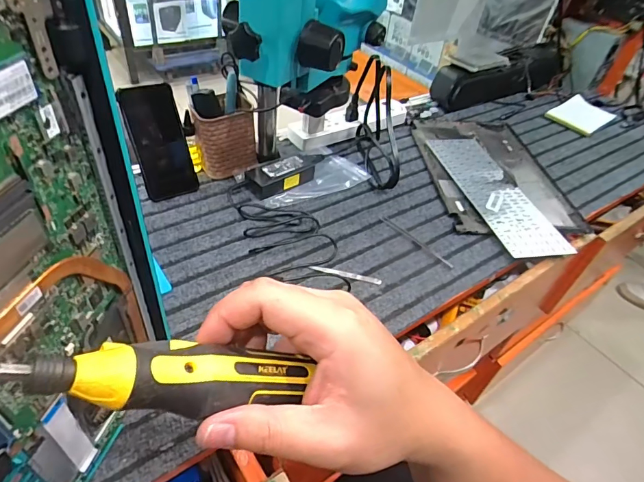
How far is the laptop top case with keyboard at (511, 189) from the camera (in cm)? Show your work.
Opposite edges: (433, 120), (545, 256)
Physical size ≈ 30.9 cm
Apparent size = √((545 − 433)² + (256 − 120)²) = 176 px
Focal length ≈ 420 px
Distance from the camera = focal length × physical size ÷ apparent size = 420 × 30.9 ÷ 176 = 73.7 cm
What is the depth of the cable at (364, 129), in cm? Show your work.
Opposite edges: (371, 55), (383, 190)
Physical size ≈ 22.6 cm
Apparent size = √((383 − 371)² + (190 − 55)²) = 136 px
Distance from the camera = focal length × physical size ÷ apparent size = 420 × 22.6 ÷ 136 = 69.8 cm
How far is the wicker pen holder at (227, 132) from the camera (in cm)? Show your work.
Opposite edges: (240, 94), (255, 164)
Physical size ≈ 11.2 cm
Apparent size = √((255 − 240)² + (164 − 94)²) = 72 px
Distance from the camera = focal length × physical size ÷ apparent size = 420 × 11.2 ÷ 72 = 65.3 cm
